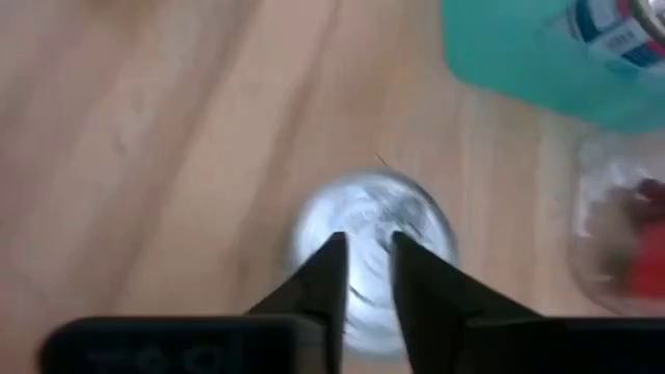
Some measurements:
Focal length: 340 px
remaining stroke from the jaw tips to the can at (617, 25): 6.9 in
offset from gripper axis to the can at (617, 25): right 7.8 in and up 3.2 in
